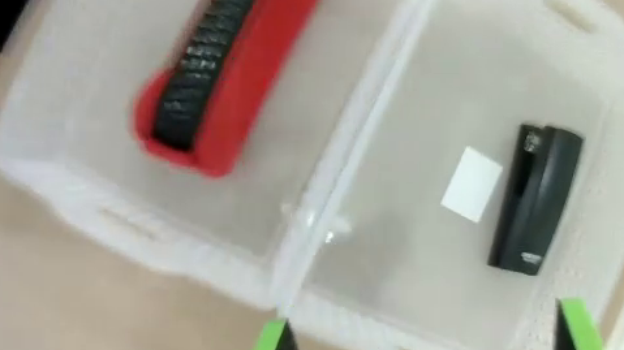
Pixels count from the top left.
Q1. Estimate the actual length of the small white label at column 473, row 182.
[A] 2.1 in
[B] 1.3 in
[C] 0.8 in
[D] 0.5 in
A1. [A]

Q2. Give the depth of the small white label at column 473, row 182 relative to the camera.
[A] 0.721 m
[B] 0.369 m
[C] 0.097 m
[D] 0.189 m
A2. [B]

